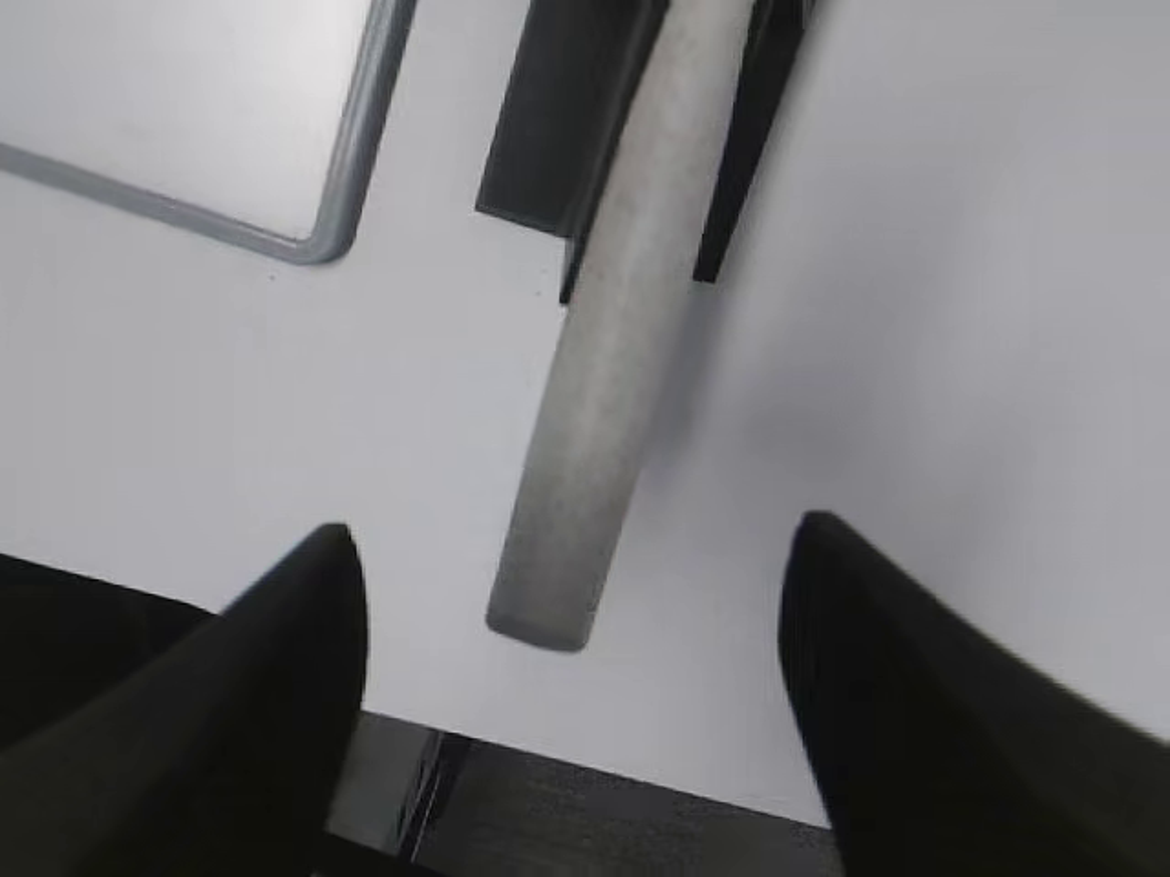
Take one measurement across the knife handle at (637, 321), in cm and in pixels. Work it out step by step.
Real size ~ 1.9 cm
Edges: (568, 301), (679, 334)
Apparent size = sqrt((679 - 568)**2 + (334 - 301)**2) = 116 px
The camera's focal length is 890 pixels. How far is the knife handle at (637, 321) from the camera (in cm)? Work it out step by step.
Depth = focal length * real size / apparent size = 890 * 1.9 / 116 = 14.6 cm
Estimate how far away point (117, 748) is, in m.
0.07
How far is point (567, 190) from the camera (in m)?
0.27
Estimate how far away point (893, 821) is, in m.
0.09
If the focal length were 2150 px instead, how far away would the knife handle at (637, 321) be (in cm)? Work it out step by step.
Depth = focal length * real size / apparent size = 2150 * 1.9 / 116 = 35.2 cm
